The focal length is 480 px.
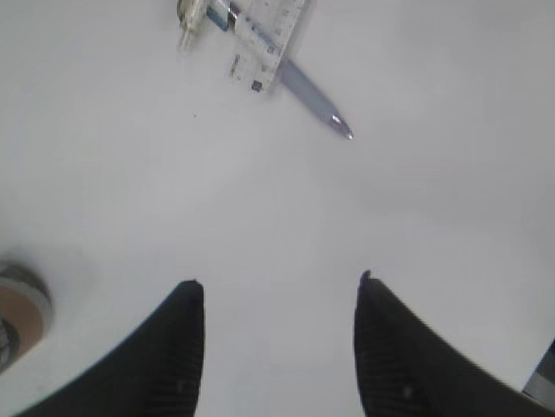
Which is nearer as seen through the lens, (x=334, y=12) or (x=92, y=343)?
(x=334, y=12)

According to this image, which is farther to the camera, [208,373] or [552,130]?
[208,373]

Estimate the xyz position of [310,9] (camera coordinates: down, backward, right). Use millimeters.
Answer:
(-107, -256, 18)

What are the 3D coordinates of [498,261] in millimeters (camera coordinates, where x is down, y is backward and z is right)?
(30, -277, 125)

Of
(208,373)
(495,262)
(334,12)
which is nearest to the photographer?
(334,12)

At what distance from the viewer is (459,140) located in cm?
26.5

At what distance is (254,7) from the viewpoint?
255 mm

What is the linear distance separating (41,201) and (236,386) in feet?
0.534

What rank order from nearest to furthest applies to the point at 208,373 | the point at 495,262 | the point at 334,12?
the point at 334,12 < the point at 495,262 < the point at 208,373

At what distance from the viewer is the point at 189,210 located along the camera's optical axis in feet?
0.928

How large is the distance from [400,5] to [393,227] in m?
0.121

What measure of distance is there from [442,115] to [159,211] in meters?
0.170

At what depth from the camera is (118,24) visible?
10.39 inches

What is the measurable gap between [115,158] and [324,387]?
186mm

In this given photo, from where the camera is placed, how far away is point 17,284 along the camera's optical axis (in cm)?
27.5

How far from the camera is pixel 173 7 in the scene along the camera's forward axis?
26.0cm

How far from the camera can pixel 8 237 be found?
0.964 feet

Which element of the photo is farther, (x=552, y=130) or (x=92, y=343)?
(x=92, y=343)

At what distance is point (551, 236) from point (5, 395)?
34.6cm

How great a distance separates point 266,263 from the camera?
0.286m

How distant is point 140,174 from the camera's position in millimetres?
280

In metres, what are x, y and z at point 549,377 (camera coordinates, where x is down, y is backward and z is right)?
(0.192, -0.566, 0.310)

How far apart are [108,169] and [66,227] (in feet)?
0.147
